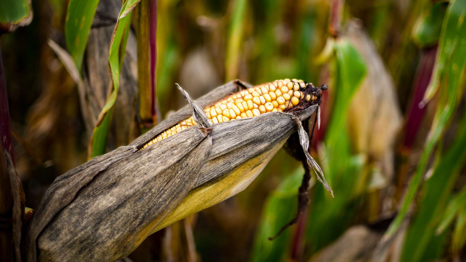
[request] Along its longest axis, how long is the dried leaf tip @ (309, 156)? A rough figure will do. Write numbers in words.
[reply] sixty-seven millimetres
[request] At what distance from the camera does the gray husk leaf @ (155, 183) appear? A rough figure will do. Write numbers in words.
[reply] two hundred forty millimetres
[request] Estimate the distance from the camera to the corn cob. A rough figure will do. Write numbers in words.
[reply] two hundred sixty-one millimetres
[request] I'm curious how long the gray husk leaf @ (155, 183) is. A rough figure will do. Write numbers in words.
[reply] two hundred twenty-five millimetres
